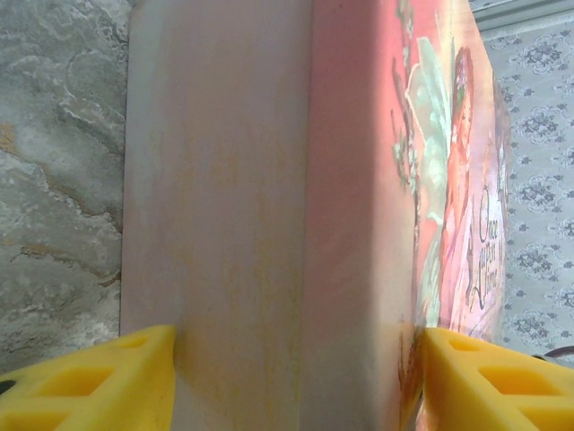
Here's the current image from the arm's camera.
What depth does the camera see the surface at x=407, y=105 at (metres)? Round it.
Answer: About 0.07 m
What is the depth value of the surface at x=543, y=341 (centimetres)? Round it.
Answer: About 60 cm
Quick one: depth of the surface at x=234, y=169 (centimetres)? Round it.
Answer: About 8 cm
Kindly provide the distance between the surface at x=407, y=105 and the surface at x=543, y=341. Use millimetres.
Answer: About 705 mm
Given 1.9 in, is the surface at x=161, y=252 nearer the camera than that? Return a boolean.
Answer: False
